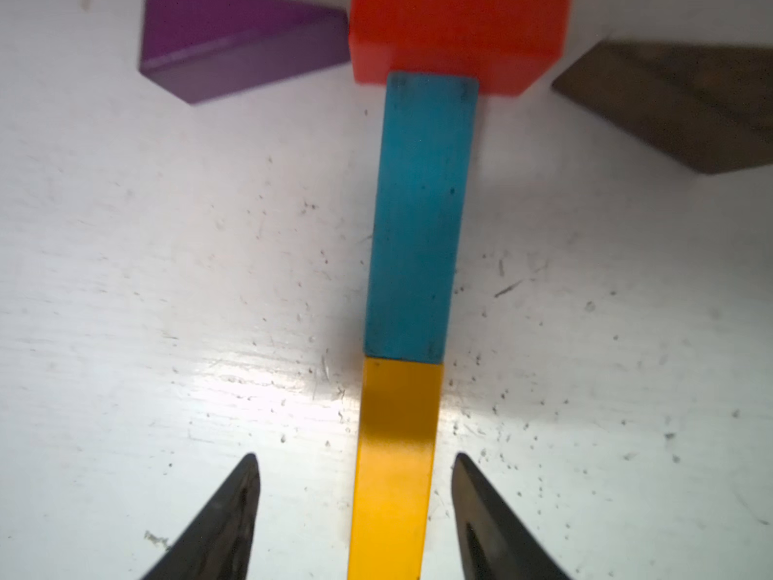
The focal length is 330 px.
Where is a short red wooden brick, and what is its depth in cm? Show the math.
Pixel: (458, 33)
Edges: (349, 44), (564, 44)
Apparent size = 564 - 349 = 215 px
Real size ≈ 5.9 cm
Depth = focal length * real size / apparent size = 330 * 5.9 / 215 = 9.1 cm
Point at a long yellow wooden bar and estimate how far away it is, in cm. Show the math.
Pixel: (398, 451)
Edges: (355, 468), (432, 475)
Apparent size = sqrt((432 - 355)^2 + (475 - 468)^2) = 77 px
Real size ≈ 2.9 cm
Depth = focal length * real size / apparent size = 330 * 2.9 / 77 = 12.4 cm
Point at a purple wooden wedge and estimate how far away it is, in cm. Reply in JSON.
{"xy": [239, 44], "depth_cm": 9.7}
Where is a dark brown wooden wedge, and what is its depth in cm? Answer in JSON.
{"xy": [702, 104], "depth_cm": 9.4}
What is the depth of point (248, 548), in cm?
8.5
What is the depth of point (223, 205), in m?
0.129
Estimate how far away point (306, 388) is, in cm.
13.8
